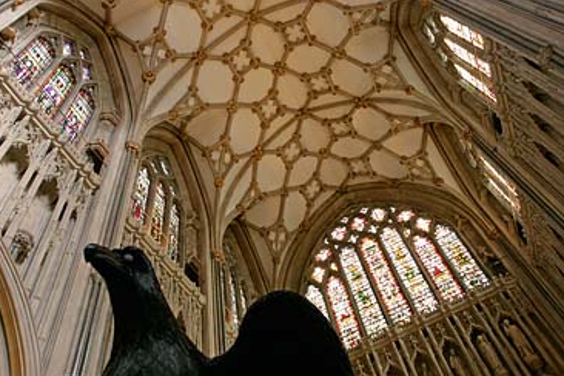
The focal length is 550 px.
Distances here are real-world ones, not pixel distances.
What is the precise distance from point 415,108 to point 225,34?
5.61 meters

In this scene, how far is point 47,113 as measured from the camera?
9913 mm

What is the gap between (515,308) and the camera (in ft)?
43.5

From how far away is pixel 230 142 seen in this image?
644 inches

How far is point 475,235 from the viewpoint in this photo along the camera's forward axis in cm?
1532

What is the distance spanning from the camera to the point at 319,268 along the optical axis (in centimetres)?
1762

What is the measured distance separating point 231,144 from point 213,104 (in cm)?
150

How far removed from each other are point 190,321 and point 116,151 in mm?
3827

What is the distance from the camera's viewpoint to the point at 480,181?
15067 mm

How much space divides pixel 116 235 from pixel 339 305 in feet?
28.0

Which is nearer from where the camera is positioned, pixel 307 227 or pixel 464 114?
pixel 464 114

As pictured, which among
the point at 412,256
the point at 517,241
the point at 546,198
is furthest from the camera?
the point at 412,256

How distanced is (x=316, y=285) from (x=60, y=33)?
10121 millimetres

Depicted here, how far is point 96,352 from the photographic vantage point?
25.6 feet

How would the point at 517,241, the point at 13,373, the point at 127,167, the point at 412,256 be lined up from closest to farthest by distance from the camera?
the point at 13,373 < the point at 127,167 < the point at 517,241 < the point at 412,256

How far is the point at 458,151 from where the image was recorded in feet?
52.1

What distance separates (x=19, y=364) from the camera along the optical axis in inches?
266

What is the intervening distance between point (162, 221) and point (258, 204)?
4.83 m

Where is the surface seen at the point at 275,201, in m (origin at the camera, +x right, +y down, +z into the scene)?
(-0.21, 0.41, 17.79)

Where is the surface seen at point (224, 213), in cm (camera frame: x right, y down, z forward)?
(-165, 72, 1599)

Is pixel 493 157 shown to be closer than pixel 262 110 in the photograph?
Yes

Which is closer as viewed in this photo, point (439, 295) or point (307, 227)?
point (439, 295)

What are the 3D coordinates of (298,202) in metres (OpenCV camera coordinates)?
(0.55, 0.47, 18.12)
